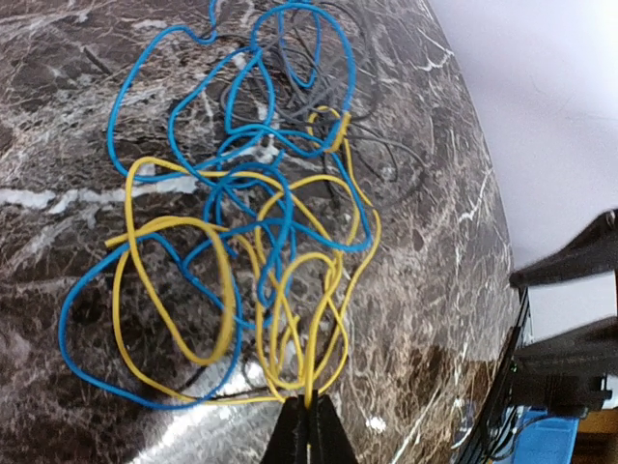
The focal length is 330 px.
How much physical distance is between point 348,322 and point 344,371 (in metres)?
0.027

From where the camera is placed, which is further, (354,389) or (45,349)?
(354,389)

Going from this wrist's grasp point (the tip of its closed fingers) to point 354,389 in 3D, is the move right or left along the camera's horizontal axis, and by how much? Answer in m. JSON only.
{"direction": "right", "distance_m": 0.027}

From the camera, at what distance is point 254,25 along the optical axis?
0.152 metres

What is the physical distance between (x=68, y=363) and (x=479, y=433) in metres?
0.412

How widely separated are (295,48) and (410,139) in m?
0.120

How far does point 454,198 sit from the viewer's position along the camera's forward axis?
0.954 ft

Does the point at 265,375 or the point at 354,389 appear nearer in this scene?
the point at 265,375

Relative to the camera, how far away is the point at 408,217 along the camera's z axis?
22.6 centimetres

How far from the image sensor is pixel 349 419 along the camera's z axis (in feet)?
0.537

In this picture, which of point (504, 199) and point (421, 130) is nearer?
point (421, 130)

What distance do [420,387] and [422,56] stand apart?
0.314 m

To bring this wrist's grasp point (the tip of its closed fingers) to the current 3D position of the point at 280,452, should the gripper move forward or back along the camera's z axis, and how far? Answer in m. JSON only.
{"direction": "back", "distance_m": 0.028}

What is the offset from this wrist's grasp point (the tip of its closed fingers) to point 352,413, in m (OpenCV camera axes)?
(0.027, 0.047, 0.074)

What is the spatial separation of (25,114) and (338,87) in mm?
169

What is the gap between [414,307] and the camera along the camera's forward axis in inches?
8.61

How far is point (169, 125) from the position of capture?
0.116 m

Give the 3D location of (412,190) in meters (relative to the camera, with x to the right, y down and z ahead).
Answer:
(0.083, -0.031, 0.235)

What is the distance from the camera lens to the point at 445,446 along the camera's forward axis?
243mm

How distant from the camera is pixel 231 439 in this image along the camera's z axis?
0.384ft

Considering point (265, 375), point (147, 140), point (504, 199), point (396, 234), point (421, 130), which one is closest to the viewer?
point (147, 140)

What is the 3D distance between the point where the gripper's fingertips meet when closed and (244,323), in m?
0.046

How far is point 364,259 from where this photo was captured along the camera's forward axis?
0.186m

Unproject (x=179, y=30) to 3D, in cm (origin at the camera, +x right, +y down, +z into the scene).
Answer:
(-5.5, -9.1, 12.2)

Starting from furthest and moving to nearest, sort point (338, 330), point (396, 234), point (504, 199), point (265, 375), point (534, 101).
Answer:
point (504, 199), point (534, 101), point (396, 234), point (338, 330), point (265, 375)

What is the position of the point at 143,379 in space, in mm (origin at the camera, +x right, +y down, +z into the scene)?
(-55, 51, 99)

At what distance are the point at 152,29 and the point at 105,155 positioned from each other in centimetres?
6.2
